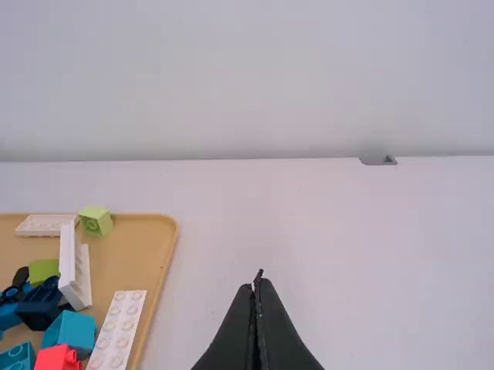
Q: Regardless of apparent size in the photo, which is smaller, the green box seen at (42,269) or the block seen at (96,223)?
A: The green box.
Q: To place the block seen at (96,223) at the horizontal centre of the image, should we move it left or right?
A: Right.
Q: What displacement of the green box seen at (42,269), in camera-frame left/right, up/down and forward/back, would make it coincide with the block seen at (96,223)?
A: Right: 0.014m, up: 0.037m and forward: 0.078m.
